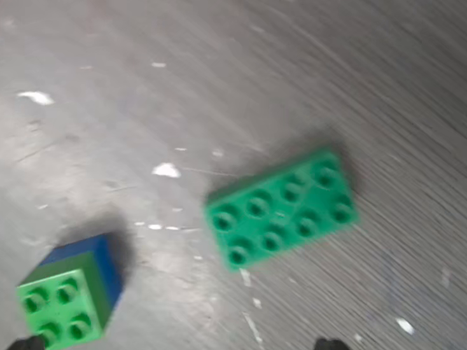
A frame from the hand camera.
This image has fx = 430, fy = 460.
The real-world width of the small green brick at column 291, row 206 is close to 0.033 meters.
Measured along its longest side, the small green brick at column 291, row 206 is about 0.062 meters.
